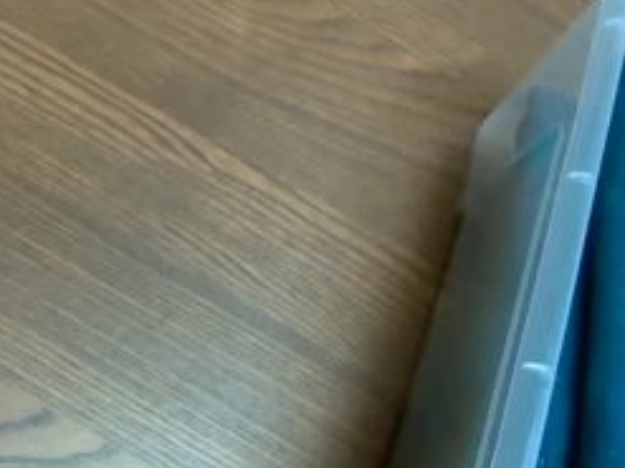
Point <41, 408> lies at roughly 33.7 centimetres from the camera.
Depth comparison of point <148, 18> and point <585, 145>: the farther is point <148, 18>.
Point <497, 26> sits 53.5 centimetres from the camera.
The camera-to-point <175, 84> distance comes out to 42.6 centimetres.
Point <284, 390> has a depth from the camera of 38.6 centimetres.
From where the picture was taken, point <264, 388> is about 38.2 centimetres away.
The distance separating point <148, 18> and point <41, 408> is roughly 21.6 centimetres.
